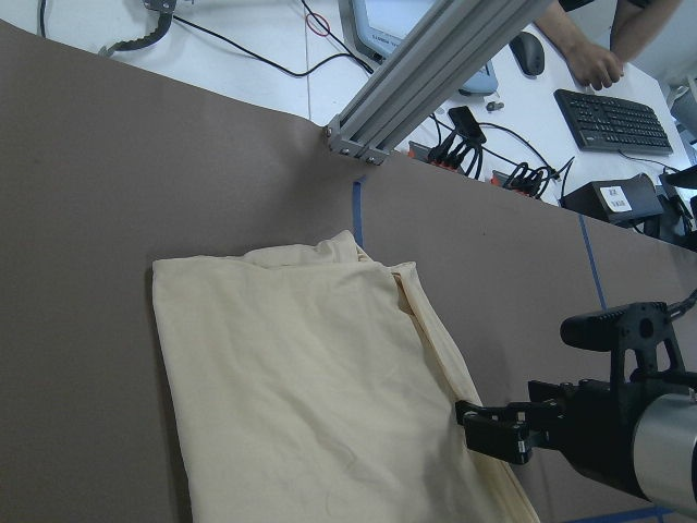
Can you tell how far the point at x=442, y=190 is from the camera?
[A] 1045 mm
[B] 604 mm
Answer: B
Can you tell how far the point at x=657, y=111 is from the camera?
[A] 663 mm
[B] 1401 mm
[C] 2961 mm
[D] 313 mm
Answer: B
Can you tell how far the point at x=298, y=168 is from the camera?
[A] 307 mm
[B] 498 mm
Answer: B
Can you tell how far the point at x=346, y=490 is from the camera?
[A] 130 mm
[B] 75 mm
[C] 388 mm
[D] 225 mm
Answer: C
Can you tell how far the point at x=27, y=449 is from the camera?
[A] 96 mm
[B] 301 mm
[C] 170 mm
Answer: B
